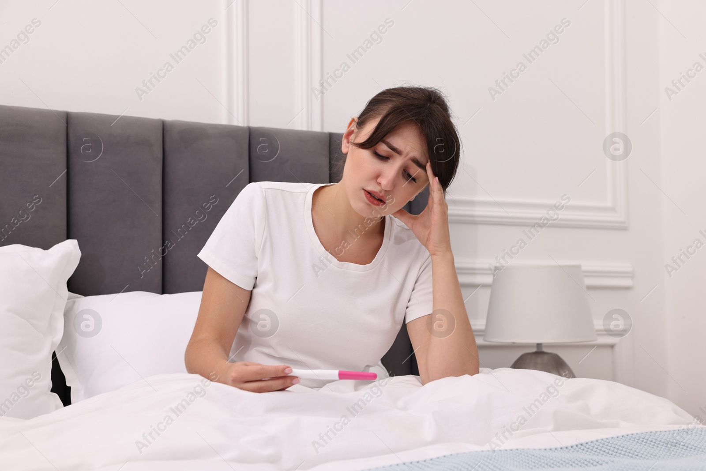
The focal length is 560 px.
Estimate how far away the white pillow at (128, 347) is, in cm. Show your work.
Edge pixels: (56, 350), (185, 350)
Real size ≈ 31.8 cm
Size in the image = 185 - 56 = 129 px
Distance from the camera = focal length · real size / size in the image = 560 · 31.8 / 129 = 138.0 cm
